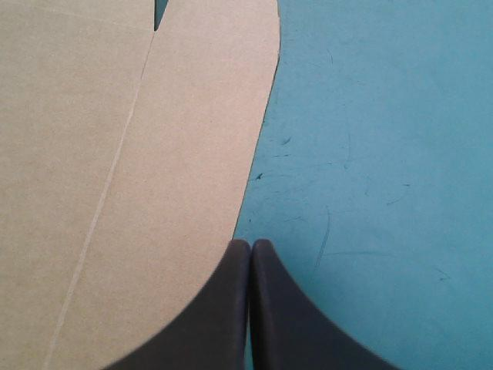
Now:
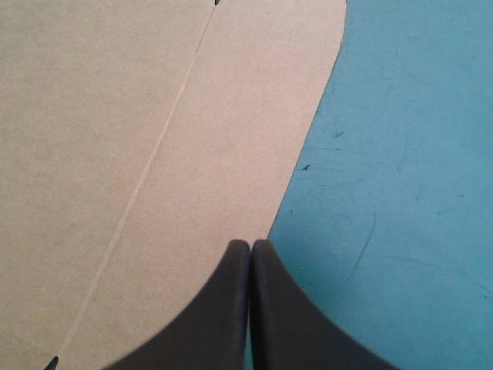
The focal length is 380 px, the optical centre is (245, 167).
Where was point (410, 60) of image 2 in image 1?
[344, 63]
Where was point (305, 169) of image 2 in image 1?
[258, 178]
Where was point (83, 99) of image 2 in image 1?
[33, 136]
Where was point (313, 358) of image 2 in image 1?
on the gripper
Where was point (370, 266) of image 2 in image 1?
[331, 264]
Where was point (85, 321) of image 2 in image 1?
[56, 359]
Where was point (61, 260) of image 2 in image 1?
[25, 300]
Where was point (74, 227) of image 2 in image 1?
[35, 265]
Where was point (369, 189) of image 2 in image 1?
[320, 189]
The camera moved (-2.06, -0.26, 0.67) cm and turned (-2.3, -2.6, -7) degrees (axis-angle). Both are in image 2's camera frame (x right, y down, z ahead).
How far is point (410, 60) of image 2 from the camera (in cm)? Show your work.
Match in image 1: (344, 63)
Lens distortion: small
With the camera's turn undone = (344, 63) rotated by (2.3, 2.6, 7) degrees = (377, 59)
Disparity in x = 377 - 410 = -33 px
Pixels from centre = 377 - 245 = 132 px
Depth = (focal length · move right - pixels from centre · move ahead) / disparity = (380 · (-2.06) - 132 · 0.67) / (-33) = (-782.8 - 88.44) / (-33) = -871.24 / (-33) = 26.4 cm
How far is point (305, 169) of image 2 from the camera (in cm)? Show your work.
Match in image 1: (258, 178)
Lens distortion: small
With the camera's turn undone = (258, 178) rotated by (2.3, 2.6, 7) degrees = (275, 165)
Disparity in x = 275 - 305 = -30 px
Pixels from centre = 275 - 245 = 30 px
Depth = (focal length · move right - pixels from centre · move ahead) / disparity = (380 · (-2.06) - 30 · 0.67) / (-30) = (-782.8 - 20.1) / (-30) = -802.9 / (-30) = 26.8 cm
